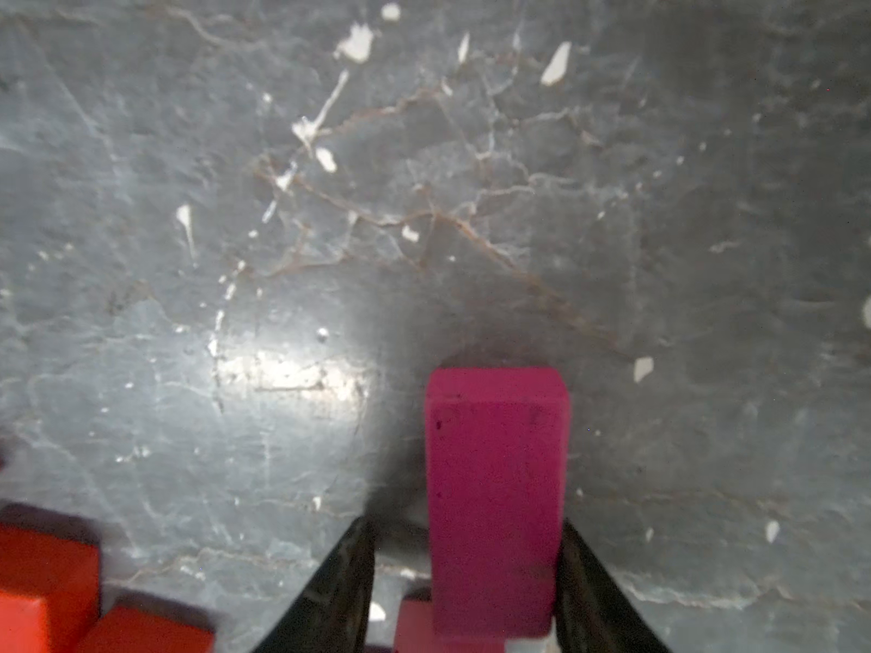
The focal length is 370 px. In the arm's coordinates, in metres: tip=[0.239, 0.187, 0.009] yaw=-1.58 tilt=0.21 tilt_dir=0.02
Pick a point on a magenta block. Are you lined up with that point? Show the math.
Magenta block: at (494, 481)
Spot straight below the gripper: (469, 535)
Offset right in the image ≈ 0.005 m
Offset up in the image ≈ 0.025 m
Image right, in the arm's axes = (cos(yaw), sin(yaw)) = (cos(-1.58), sin(-1.58)) = (-0.009, -1.000)
Image up, in the arm's axes = (-sin(yaw), cos(yaw)) = (1.000, -0.009)
Move = offset right × image right + offset up × image up = 0.005 × (-0.009, -1.000) + 0.025 × (1.000, -0.009) = (0.025, -0.005) m
Target = tip + move = (0.239, 0.187) + (0.025, -0.005) = (0.264, 0.182) m
Length of the move = √(0.025² + (-0.005)²) = 0.025 m
Lined up (within 0.02 m)? 0.025 ≥ 0.02, so no
